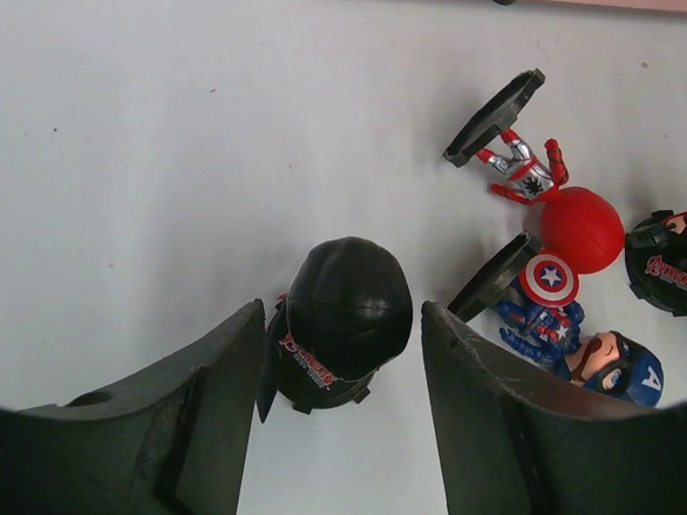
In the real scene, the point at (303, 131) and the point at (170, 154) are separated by 6.6 cm, point to point.
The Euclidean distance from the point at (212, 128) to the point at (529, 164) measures 15.6 cm.
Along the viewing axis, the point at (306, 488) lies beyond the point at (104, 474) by 14.8 cm.
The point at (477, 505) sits 8.7 cm from the camera.
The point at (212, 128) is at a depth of 22.9 cm.
